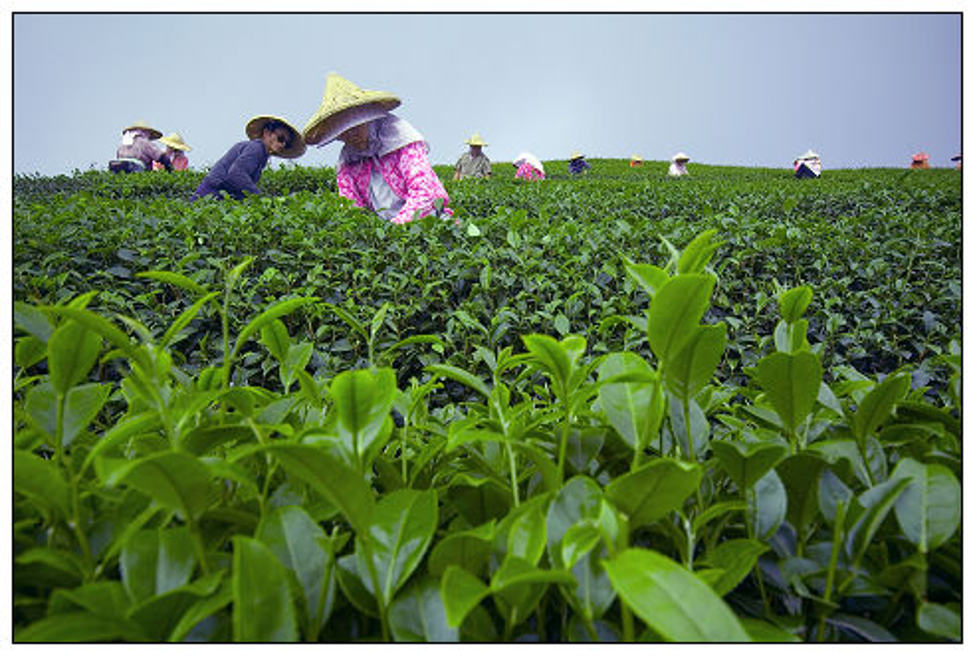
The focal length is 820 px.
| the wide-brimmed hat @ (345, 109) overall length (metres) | 0.41 |
